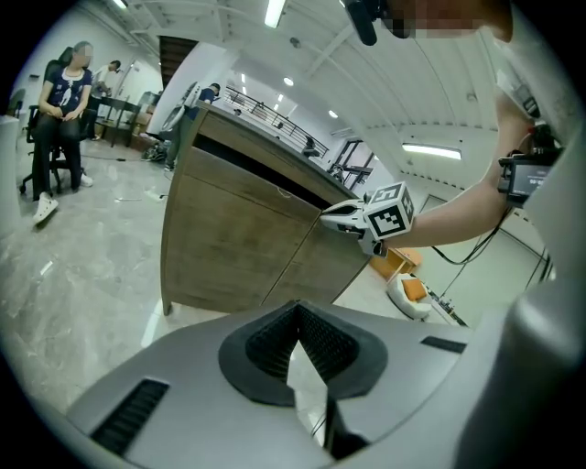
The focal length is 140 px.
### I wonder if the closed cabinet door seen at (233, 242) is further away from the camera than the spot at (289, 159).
Yep

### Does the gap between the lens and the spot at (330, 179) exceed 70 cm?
Nope

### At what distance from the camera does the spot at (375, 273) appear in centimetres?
Roughly 281.9 cm

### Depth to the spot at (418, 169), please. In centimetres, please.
Roughly 271.0 cm

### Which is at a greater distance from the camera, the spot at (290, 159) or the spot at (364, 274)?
The spot at (364, 274)

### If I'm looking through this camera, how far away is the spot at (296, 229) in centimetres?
Roughly 40.5 cm

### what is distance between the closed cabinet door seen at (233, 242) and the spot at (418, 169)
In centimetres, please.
Roughly 444.9 cm

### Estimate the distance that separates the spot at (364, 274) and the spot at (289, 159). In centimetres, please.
Roughly 267.0 cm

